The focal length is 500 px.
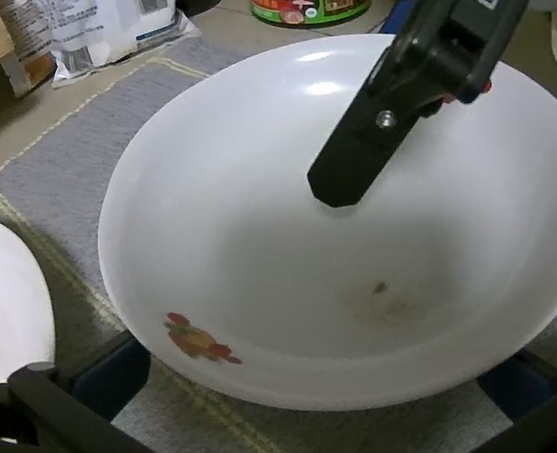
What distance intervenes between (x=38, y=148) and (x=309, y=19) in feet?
0.662

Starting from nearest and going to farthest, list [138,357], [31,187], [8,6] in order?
[138,357], [31,187], [8,6]

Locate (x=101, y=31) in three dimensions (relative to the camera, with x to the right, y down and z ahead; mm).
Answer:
(-123, -133, 312)

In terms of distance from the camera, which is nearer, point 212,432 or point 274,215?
point 212,432

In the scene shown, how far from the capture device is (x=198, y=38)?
13.43 inches

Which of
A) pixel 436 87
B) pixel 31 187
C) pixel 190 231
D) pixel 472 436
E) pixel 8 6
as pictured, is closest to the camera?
pixel 436 87

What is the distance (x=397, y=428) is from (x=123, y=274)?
104 millimetres

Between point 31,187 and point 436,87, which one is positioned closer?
point 436,87

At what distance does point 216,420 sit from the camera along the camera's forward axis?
17.0 centimetres

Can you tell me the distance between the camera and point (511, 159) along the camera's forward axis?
0.167 metres

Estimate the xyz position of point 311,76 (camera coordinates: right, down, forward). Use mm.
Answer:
(14, -66, 214)

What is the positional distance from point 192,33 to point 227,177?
0.658 feet

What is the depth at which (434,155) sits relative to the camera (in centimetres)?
19.1

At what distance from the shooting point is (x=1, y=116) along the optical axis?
1.053 ft

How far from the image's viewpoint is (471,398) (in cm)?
16.2

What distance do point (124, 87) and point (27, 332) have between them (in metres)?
0.186

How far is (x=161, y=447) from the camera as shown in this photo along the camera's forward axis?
0.541 feet

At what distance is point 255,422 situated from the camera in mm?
168

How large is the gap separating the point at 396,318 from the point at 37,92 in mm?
310

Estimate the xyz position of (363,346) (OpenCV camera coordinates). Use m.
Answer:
(0.025, 0.036, 0.146)

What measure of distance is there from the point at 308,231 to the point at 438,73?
0.094 meters

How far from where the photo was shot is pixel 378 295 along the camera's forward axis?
0.161 metres

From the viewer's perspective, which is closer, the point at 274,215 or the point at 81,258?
the point at 274,215
